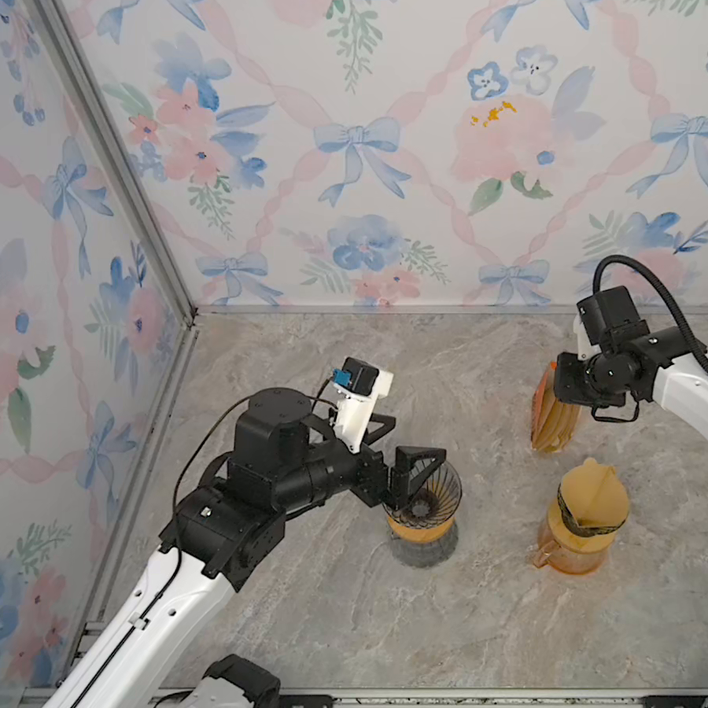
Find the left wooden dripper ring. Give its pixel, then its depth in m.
(428, 534), 0.815 m
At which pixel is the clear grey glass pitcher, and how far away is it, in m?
(432, 553), 0.861 m
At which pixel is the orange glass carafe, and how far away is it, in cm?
(566, 562), 89.4 cm
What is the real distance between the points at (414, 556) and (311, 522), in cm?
18.4
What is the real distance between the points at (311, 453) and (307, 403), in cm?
7.1
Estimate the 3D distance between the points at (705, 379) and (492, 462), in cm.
47.8
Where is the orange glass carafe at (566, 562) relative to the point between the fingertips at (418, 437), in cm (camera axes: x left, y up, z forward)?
-22.1, -21.2, 19.7
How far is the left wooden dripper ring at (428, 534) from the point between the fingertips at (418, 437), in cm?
18.9
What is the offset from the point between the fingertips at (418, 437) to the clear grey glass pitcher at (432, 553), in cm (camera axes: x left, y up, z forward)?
-1.6, -18.8, 16.5
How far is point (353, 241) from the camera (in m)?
1.16
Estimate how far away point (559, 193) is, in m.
1.09
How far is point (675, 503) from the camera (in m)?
0.97
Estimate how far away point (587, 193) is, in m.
1.08
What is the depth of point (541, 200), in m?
1.09
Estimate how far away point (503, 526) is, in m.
0.94
